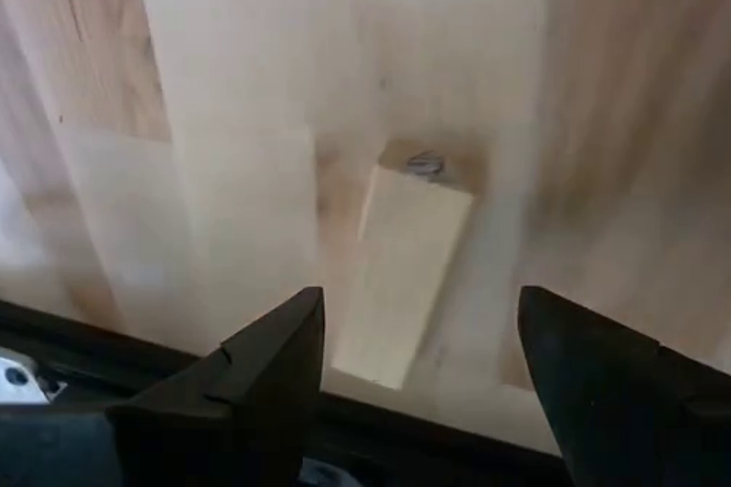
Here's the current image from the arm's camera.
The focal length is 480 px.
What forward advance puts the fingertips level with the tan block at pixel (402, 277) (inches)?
0.7 in
